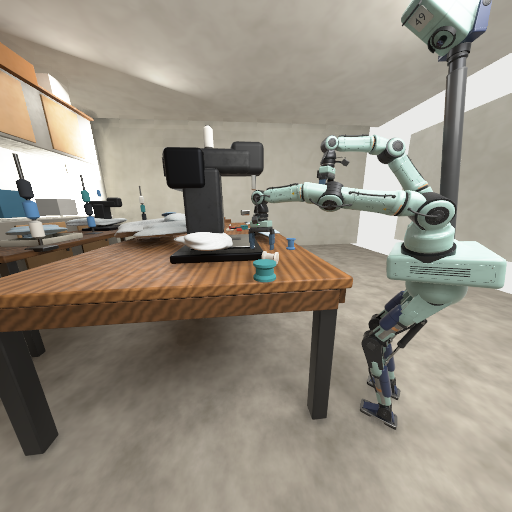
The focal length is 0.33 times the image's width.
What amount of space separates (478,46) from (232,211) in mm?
4545

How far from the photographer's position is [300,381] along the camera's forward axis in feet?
3.923

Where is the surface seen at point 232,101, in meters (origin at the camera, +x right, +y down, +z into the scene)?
(-0.445, -2.925, 3.650)

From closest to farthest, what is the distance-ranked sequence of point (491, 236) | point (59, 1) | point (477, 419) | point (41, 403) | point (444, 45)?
point (444, 45) < point (41, 403) < point (477, 419) < point (59, 1) < point (491, 236)

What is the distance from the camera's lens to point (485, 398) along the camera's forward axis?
1.075 metres

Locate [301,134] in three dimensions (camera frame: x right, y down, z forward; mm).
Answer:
(1116, -2981, 4731)

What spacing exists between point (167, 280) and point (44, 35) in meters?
3.665

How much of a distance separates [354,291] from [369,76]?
3.330 m

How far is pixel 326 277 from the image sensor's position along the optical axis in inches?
29.81

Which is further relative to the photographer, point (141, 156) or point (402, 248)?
point (141, 156)

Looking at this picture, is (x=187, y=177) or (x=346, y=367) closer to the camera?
(x=187, y=177)

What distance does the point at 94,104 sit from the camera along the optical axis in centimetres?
368.6

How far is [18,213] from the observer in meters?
2.060

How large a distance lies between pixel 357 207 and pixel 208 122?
4977mm

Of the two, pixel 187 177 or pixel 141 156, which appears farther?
pixel 141 156

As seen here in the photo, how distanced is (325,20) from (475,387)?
137.78 inches

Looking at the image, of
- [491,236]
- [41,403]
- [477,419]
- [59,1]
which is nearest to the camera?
[41,403]

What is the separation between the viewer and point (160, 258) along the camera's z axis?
1.082m

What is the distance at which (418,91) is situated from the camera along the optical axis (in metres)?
3.414

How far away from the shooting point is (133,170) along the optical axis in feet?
14.903

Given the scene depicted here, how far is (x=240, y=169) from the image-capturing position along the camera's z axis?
114.2cm

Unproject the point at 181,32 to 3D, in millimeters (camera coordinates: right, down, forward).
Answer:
(-851, -2554, 2203)

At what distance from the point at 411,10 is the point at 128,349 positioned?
2.310 metres
